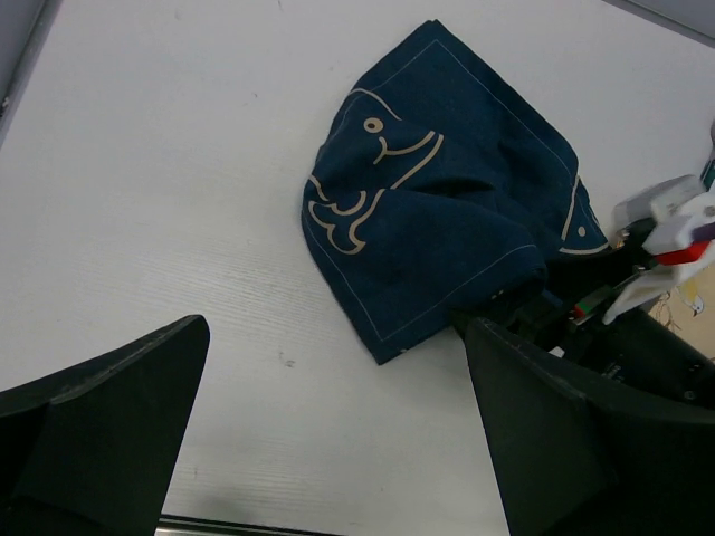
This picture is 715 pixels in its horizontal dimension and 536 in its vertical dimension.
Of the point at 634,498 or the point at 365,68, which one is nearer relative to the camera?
the point at 634,498

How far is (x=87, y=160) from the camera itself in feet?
1.266

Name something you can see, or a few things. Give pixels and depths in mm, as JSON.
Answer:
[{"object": "cloth", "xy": [448, 190], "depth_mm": 429}]

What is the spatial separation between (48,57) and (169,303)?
25.3cm

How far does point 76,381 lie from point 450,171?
39.0 cm

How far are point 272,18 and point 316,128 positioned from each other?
13.0cm

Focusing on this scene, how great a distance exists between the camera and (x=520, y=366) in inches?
4.00

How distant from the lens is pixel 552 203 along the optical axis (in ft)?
1.610

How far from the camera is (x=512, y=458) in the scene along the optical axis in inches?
4.23

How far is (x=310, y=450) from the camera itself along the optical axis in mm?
387

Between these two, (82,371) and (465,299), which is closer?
(82,371)

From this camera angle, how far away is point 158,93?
0.410 metres

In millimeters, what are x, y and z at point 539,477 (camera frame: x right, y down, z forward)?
(40, 43, 92)

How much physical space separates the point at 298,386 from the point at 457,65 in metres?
0.392

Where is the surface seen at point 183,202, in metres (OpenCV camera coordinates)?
(-0.155, -0.066, 0.398)

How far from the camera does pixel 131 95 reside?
15.89 inches

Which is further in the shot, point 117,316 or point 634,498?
point 117,316

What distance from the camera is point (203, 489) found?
1.188 feet
